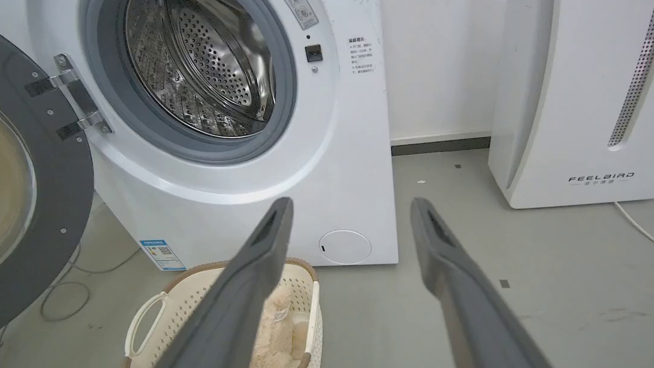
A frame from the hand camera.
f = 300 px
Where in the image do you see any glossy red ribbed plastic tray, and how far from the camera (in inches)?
No glossy red ribbed plastic tray in view, so I can't say.
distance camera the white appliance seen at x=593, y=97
The distance between the lens and the white appliance seen at x=593, y=97 is 20.5 inches.
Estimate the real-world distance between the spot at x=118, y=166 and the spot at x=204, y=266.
In the real scene, the spot at x=118, y=166 and the spot at x=204, y=266 are separated by 9.9 inches, point to point.
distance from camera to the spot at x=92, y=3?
The spot at x=92, y=3 has a depth from the camera of 17.1 inches.
